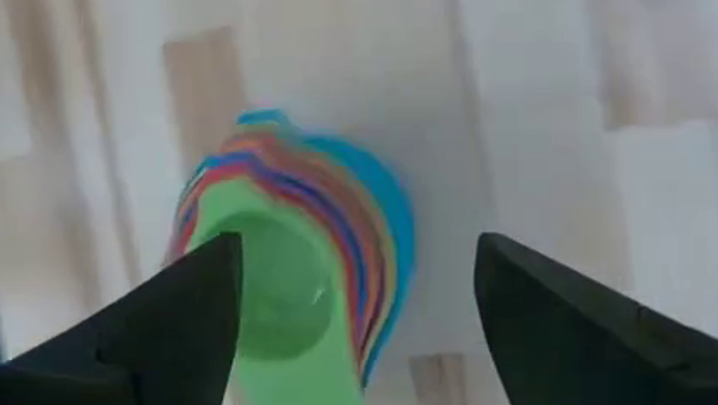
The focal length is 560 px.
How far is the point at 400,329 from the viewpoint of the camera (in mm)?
238

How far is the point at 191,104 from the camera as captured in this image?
0.248m

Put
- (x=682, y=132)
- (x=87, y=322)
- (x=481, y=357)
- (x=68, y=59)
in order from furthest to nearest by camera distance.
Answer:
(x=68, y=59) → (x=481, y=357) → (x=682, y=132) → (x=87, y=322)

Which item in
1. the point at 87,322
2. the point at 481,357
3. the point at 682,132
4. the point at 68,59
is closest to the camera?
the point at 87,322

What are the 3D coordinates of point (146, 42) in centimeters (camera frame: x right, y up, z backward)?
(-9.9, 7.4, -24.9)

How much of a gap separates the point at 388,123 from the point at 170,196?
0.109 meters

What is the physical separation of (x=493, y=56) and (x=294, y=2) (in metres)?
0.084

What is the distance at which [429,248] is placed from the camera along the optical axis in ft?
0.754

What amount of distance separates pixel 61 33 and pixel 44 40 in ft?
0.038

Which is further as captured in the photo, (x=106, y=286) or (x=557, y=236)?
(x=106, y=286)

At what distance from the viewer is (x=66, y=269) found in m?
0.280

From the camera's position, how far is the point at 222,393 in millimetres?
91

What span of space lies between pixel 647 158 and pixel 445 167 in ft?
0.229

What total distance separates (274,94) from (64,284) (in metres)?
0.153

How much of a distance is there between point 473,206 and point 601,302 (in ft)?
0.474

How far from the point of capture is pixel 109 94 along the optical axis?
0.847 feet

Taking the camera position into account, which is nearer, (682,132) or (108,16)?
(682,132)

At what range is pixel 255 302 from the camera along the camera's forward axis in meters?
0.175

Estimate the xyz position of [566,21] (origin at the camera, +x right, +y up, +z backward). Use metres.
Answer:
(0.074, 0.065, -0.204)

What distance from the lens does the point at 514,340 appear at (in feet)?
0.306

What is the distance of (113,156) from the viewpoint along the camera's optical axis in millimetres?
263

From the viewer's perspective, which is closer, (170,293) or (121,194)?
(170,293)

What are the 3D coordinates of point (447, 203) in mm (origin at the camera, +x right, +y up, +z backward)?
(34, 0, -226)
